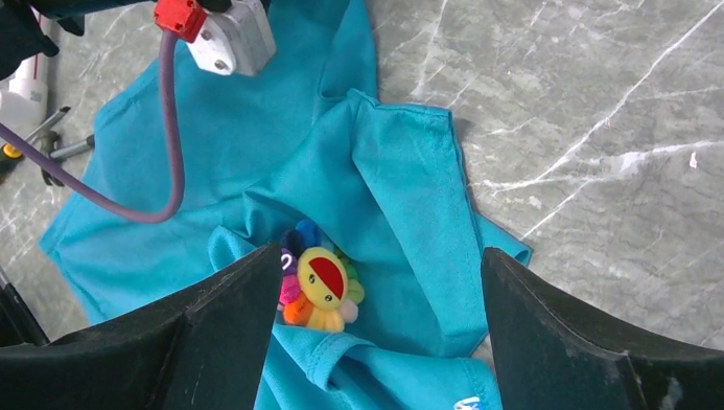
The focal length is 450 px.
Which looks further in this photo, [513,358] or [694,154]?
[694,154]

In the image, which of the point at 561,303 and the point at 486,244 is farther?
the point at 486,244

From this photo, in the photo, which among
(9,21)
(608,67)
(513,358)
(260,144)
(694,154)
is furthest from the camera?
(260,144)

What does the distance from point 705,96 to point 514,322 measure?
20.9cm

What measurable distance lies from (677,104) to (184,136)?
0.371 meters

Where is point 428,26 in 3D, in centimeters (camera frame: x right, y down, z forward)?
(4.7, -12.4, 31.1)

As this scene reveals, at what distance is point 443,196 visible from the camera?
0.279 metres

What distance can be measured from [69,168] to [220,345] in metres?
0.508

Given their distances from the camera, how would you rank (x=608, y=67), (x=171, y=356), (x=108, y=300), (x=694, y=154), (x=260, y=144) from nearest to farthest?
(x=171, y=356) → (x=694, y=154) → (x=608, y=67) → (x=260, y=144) → (x=108, y=300)

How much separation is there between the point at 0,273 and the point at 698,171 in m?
0.707

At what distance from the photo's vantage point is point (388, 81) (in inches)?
12.74

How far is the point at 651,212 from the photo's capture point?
0.234m

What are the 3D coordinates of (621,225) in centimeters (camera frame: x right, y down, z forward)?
(14.5, 1.1, 24.2)

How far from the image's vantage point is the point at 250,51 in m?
0.258

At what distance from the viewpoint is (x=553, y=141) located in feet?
0.863

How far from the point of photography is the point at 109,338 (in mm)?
77

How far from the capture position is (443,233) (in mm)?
273

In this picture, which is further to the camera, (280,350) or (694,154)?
(280,350)

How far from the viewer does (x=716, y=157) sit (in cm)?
22.1

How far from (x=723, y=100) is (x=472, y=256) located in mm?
156

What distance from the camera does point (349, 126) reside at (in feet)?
0.953

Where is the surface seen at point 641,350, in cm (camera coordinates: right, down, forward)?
(4.0, 2.1, 6.1)

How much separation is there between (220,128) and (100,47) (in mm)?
225
